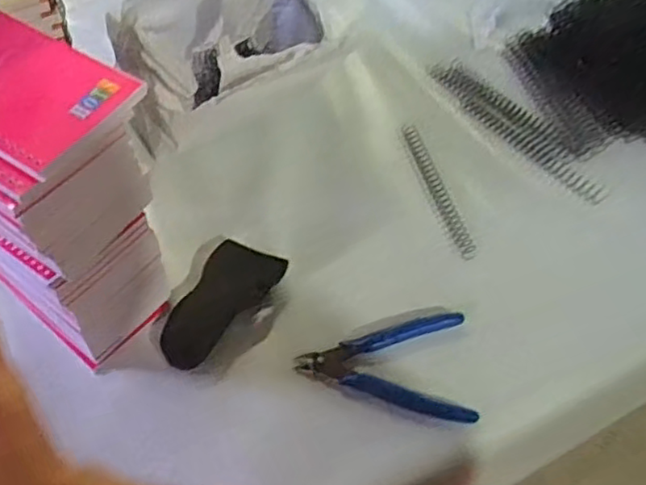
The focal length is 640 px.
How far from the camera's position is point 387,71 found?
0.672m

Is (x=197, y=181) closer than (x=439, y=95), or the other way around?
(x=197, y=181)

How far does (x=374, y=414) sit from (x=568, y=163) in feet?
0.923

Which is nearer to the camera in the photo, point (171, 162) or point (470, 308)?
point (470, 308)

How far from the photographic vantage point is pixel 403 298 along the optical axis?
51.5 centimetres

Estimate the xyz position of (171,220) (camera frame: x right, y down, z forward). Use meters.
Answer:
(-0.133, -0.019, 0.550)

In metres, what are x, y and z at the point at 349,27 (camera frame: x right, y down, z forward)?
(0.020, -0.215, 0.702)

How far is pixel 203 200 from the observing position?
1.848 feet

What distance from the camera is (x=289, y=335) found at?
1.578 ft

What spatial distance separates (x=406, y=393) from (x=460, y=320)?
0.244 ft

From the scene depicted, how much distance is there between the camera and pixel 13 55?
35.0 centimetres

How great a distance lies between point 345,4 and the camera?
72.2 cm

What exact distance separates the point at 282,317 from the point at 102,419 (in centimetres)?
15.5

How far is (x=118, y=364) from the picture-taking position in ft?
1.489

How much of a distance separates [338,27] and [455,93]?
14.7 cm

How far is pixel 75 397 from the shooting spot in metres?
0.435

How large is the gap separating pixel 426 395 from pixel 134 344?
214 millimetres

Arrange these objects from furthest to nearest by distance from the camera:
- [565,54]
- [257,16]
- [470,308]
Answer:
[565,54] > [257,16] > [470,308]

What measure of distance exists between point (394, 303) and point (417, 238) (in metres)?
0.069

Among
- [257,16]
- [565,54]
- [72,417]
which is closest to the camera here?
[72,417]

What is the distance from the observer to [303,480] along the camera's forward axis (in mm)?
430

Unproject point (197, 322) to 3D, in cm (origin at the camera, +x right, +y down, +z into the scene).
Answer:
(-9.5, 6.1, 47.4)

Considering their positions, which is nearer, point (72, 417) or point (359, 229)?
point (72, 417)
